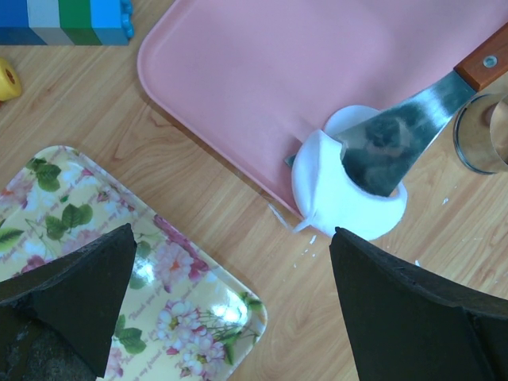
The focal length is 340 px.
- Looking at this photo, which direction (right or left) should the gripper shift to line up with the pink tray at (253, 67)?
- right
- Answer right or left: where is the pink tray at (253, 67) relative to the spatula at (386, 142) in the photo?
- left
- In the image, should the spatula at (386, 142) move up or down to reach the pink tray at (253, 67)?
- up
- Suppose the gripper extends 11 in forward. Do the fingertips end up short of the point level with the pink tray at (253, 67)? Return a boolean.
- false
